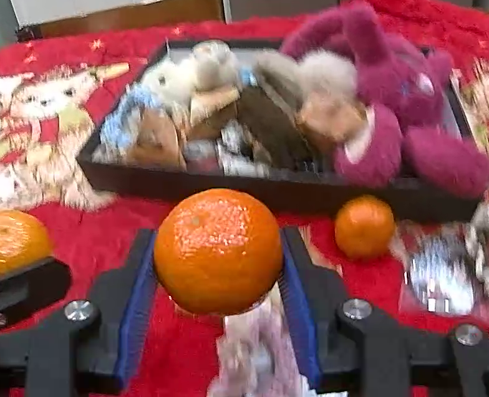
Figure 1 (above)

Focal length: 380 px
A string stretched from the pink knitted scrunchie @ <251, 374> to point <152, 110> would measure 7.6 inches.
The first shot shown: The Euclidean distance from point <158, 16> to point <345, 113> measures 21.5 inches.
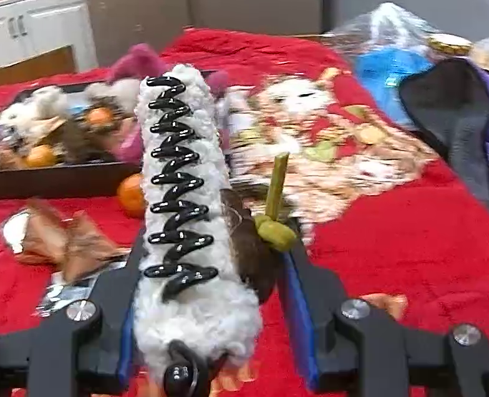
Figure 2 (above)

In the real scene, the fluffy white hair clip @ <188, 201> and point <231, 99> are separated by 16.6 inches, point to point.
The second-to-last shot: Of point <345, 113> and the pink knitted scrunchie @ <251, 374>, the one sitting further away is point <345, 113>.
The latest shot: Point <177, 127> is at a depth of 5.1 inches.
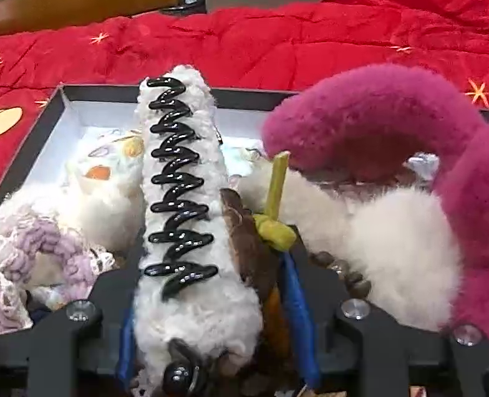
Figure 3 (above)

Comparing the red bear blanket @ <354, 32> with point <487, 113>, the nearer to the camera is point <487, 113>.
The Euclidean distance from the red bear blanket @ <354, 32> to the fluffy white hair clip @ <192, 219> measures 10.1 inches.
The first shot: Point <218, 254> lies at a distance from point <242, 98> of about 8.7 inches.
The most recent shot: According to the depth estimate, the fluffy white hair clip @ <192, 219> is 4.1 inches from the camera.
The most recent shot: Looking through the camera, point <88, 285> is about 5.4 inches away.
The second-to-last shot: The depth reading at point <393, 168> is 14.8 inches.
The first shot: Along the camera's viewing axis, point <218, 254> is 3.9 inches out.
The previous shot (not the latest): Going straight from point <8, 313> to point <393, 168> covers 15.0 inches.
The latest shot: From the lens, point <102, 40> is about 11.8 inches away.
